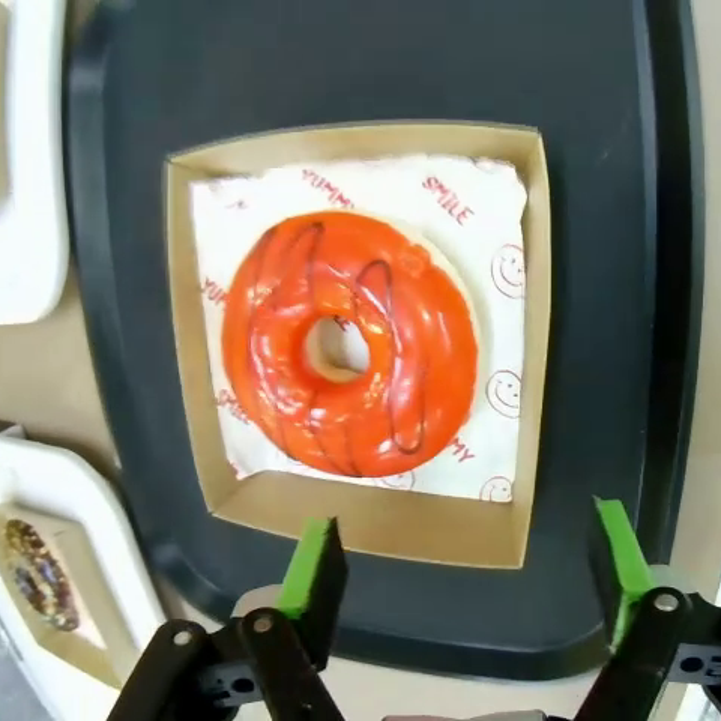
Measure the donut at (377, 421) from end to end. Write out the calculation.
Real size ~ 9.0 cm
Endpoints: (349, 214), (349, 475)
Size in pixels = 475 - 214 = 261 px
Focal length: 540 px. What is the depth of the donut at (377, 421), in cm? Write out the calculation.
Depth = focal length * real size / size in pixels = 540 * 9.0 / 261 = 18.6 cm
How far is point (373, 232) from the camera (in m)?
0.167
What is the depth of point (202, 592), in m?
0.281
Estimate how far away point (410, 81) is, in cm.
17.1
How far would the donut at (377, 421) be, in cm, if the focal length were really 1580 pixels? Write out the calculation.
Depth = focal length * real size / size in pixels = 1580 * 9.0 / 261 = 54.5 cm
